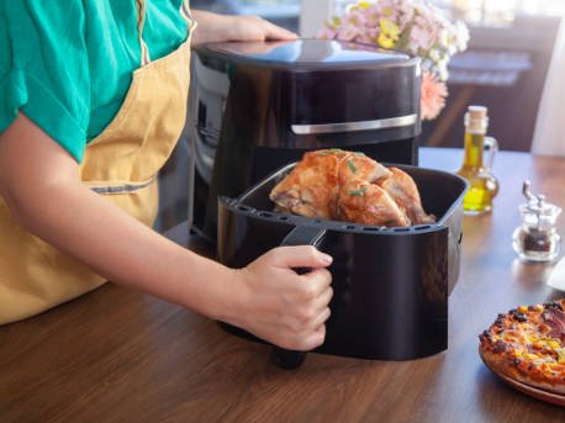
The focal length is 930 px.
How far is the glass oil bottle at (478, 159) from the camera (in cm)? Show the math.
Endpoints: (475, 105), (480, 214)
Actual size ≈ 18.4 cm
Size in pixels = sqrt((480 - 475)^2 + (214 - 105)^2) = 109 px
Distance = focal length * actual size / size in pixels = 930 * 18.4 / 109 = 157.0 cm
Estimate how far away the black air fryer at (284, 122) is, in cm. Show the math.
Endpoints: (194, 139), (418, 139)
Actual size ≈ 30.0 cm
Size in pixels = 418 - 194 = 224 px
Distance = focal length * actual size / size in pixels = 930 * 30.0 / 224 = 124.6 cm
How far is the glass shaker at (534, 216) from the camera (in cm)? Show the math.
Endpoints: (525, 180), (548, 261)
Actual size ≈ 12.1 cm
Size in pixels = sqrt((548 - 525)^2 + (261 - 180)^2) = 84 px
Distance = focal length * actual size / size in pixels = 930 * 12.1 / 84 = 134.0 cm
